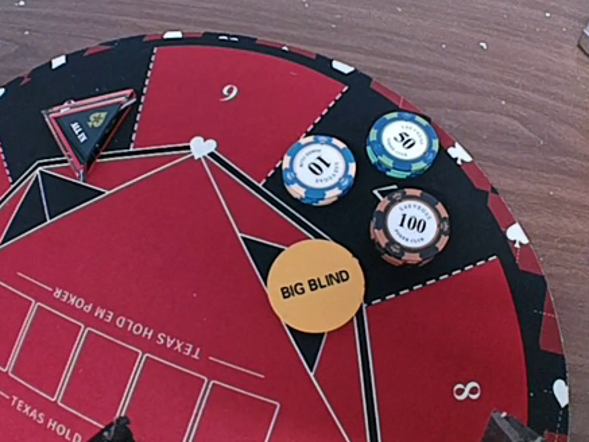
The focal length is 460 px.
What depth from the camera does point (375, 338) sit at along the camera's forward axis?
218 mm

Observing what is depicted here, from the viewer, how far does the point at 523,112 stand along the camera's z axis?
274 millimetres

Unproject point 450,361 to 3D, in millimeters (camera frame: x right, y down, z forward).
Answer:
(77, 70, 211)

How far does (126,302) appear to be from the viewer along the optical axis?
230mm

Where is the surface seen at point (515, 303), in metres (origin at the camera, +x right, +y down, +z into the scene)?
(0.117, 0.045, 0.220)

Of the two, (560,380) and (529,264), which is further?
(529,264)

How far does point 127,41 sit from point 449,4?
25.1 centimetres

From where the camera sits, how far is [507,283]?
8.87 inches

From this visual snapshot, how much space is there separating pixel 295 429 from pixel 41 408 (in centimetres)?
13.6

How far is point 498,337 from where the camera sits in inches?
8.42

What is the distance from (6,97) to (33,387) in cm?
21.8

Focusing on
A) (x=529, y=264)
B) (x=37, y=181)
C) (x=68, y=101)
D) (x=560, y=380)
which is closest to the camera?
(x=560, y=380)

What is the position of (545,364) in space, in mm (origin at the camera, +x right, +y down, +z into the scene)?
(130, 76, 206)

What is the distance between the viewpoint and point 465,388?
20.5 cm

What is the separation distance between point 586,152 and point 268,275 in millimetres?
222

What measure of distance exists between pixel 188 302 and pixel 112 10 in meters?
0.257

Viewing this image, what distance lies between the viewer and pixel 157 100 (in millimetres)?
284

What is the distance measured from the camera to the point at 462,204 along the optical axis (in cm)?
24.5

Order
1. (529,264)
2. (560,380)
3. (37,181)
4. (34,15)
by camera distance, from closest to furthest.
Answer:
(560,380) < (529,264) < (37,181) < (34,15)

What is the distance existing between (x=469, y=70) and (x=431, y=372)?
0.666ft

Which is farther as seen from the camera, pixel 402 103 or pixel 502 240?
pixel 402 103

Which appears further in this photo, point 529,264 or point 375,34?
point 375,34

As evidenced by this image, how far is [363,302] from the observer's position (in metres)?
0.225
